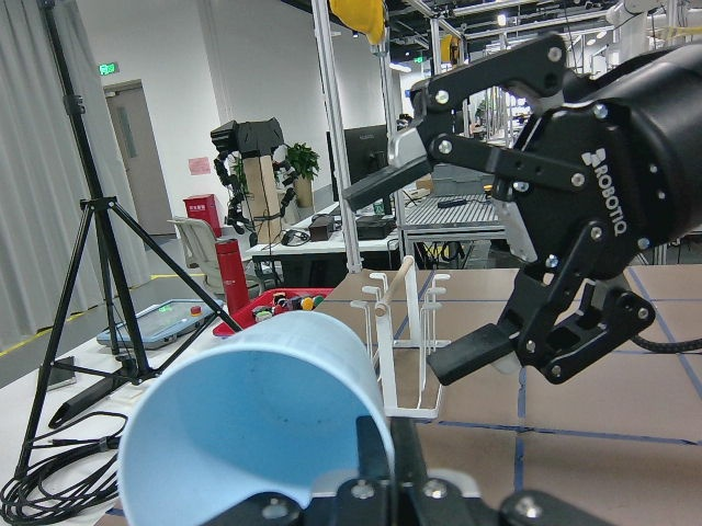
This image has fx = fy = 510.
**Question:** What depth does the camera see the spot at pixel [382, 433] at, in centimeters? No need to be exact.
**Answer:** around 14 centimeters

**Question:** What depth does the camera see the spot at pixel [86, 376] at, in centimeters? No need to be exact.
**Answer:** around 119 centimeters

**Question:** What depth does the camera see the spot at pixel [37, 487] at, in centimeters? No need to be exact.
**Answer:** around 80 centimeters

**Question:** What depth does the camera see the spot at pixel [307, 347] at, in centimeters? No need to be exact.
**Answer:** around 15 centimeters

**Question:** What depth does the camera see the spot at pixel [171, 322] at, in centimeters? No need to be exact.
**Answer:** around 138 centimeters

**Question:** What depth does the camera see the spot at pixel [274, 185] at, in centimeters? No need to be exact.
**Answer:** around 227 centimeters

